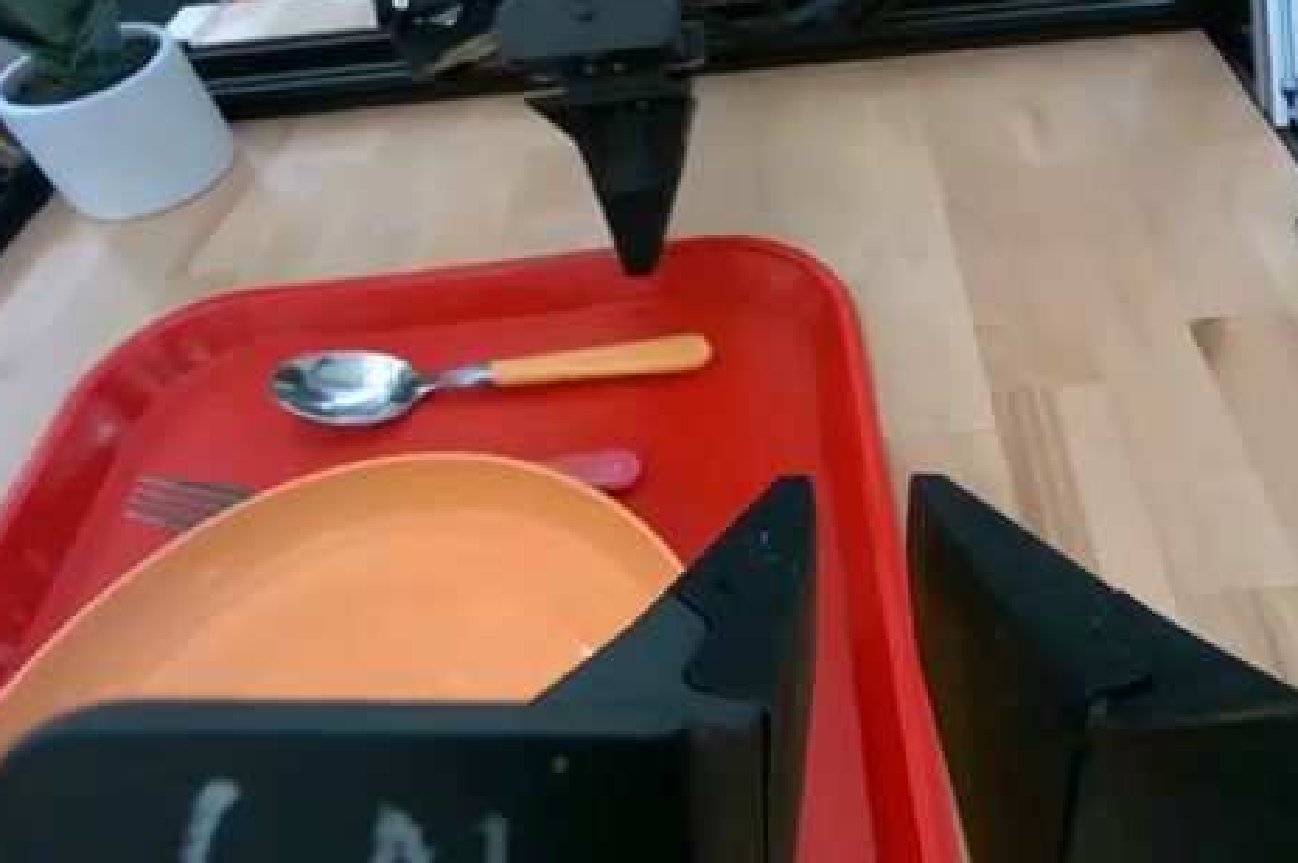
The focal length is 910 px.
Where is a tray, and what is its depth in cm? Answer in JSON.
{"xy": [169, 413], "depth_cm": 41.7}
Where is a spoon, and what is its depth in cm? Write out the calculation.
Location: (337, 388)
Edges: (270, 392), (685, 372)
Size in the image = √((685 − 270)² + (392 − 372)²) = 415 px
Physical size ≈ 18.6 cm
Distance from the camera = focal length × physical size / size in the image = 910 × 18.6 / 415 = 40.8 cm
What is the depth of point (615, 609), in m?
0.309
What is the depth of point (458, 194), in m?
0.515
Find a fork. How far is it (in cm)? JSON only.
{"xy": [175, 502], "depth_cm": 37.9}
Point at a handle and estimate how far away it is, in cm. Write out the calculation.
Location: (674, 354)
Edges: (490, 379), (710, 349)
Size in the image = √((710 − 490)² + (379 − 349)²) = 222 px
Physical size ≈ 9.8 cm
Distance from the camera = focal length × physical size / size in the image = 910 × 9.8 / 222 = 40.2 cm
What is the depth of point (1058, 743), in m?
0.062
